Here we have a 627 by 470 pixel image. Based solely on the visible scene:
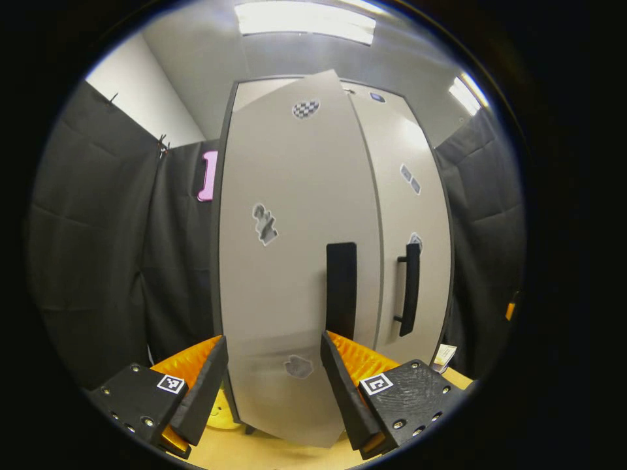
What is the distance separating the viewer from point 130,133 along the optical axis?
75.8 cm

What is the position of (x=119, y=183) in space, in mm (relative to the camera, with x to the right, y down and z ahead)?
(-1037, -337, 731)

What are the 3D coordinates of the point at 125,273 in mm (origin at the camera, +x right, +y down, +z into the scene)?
(-965, 231, 741)

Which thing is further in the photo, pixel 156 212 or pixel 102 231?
pixel 156 212

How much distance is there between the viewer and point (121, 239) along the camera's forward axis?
74.1cm

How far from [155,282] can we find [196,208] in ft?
1.71

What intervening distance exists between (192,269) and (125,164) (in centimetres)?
83.9

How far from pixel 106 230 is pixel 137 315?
55.9 cm

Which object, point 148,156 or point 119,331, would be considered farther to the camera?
point 148,156

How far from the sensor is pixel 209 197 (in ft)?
3.26

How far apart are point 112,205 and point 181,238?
460mm

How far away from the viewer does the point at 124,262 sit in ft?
2.44

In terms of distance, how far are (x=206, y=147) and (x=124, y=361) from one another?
1.56m

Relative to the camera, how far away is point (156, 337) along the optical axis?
77.5cm

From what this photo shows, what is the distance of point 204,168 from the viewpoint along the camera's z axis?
1.04 metres

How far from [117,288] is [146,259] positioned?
0.27 meters

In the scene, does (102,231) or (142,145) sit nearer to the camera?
(102,231)

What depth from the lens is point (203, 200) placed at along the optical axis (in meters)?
0.99

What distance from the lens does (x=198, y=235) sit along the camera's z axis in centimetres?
93.2

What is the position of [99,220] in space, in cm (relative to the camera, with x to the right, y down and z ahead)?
(-101.8, -9.1, 60.1)

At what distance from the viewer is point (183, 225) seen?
942 mm
